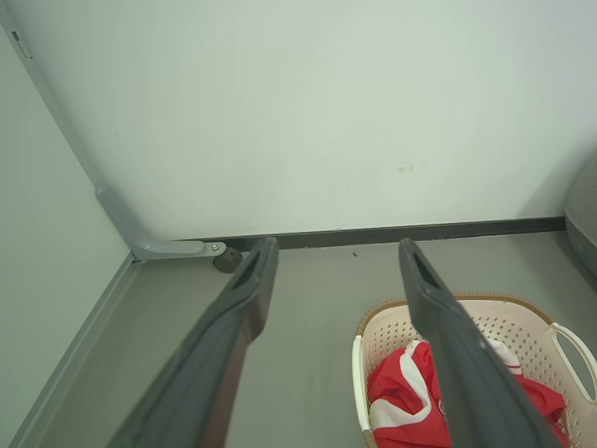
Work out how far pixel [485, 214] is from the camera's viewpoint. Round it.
approximately 67 centimeters

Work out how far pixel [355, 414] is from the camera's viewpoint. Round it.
approximately 45 centimeters

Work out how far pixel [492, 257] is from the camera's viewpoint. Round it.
approximately 64 centimeters

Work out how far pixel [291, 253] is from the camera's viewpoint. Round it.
approximately 74 centimeters

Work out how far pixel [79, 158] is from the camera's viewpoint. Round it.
approximately 59 centimeters

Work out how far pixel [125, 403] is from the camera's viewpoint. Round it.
approximately 52 centimeters

